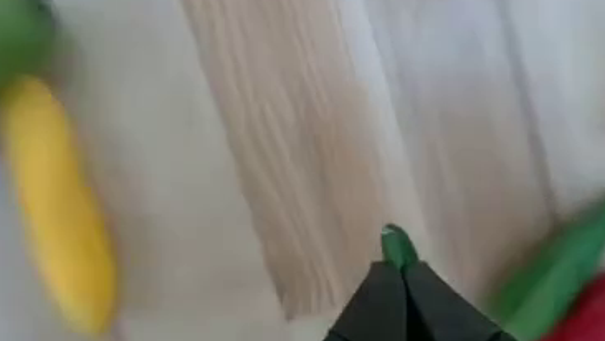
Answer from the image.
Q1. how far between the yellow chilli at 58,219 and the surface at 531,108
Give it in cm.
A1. The yellow chilli at 58,219 and the surface at 531,108 are 12.3 cm apart.

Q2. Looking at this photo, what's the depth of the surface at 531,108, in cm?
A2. Seen from the camera, the surface at 531,108 lies at a depth of 13.8 cm.

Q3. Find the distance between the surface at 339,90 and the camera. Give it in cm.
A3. Along the camera's viewing axis, the surface at 339,90 is 14.1 cm out.

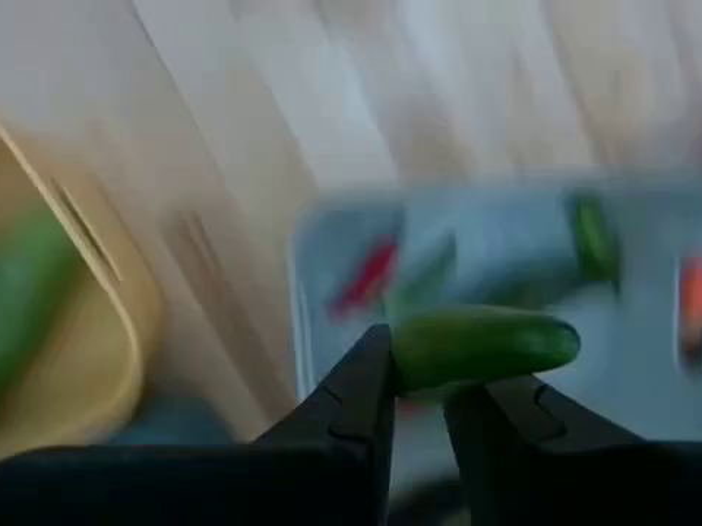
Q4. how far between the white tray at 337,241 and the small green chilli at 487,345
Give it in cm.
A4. The white tray at 337,241 and the small green chilli at 487,345 are 19.4 cm apart.

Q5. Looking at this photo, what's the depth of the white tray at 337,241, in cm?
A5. Seen from the camera, the white tray at 337,241 lies at a depth of 26.5 cm.

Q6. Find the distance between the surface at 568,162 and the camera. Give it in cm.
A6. Along the camera's viewing axis, the surface at 568,162 is 26.9 cm out.

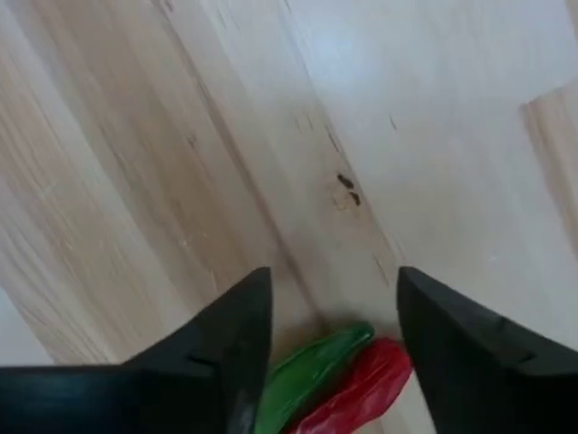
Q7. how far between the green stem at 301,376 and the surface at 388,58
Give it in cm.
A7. The green stem at 301,376 and the surface at 388,58 are 9.1 cm apart.

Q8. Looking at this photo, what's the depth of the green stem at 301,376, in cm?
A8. Seen from the camera, the green stem at 301,376 lies at a depth of 11.3 cm.

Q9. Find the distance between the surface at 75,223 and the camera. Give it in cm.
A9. Along the camera's viewing axis, the surface at 75,223 is 11.1 cm out.

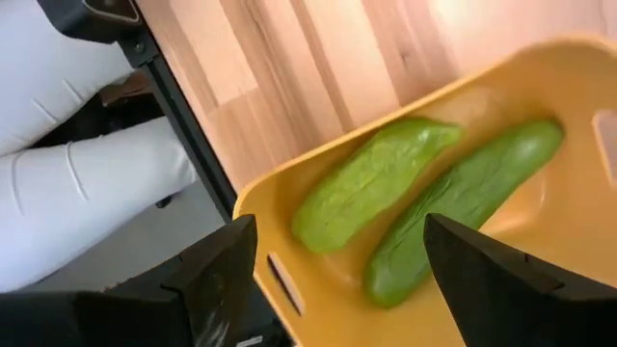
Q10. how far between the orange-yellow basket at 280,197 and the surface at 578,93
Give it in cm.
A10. The orange-yellow basket at 280,197 and the surface at 578,93 are 18.1 cm apart.

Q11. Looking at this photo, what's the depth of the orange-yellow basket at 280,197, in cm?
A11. Seen from the camera, the orange-yellow basket at 280,197 lies at a depth of 22.4 cm.

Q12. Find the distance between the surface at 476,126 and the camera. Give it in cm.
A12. Along the camera's viewing axis, the surface at 476,126 is 21.6 cm out.

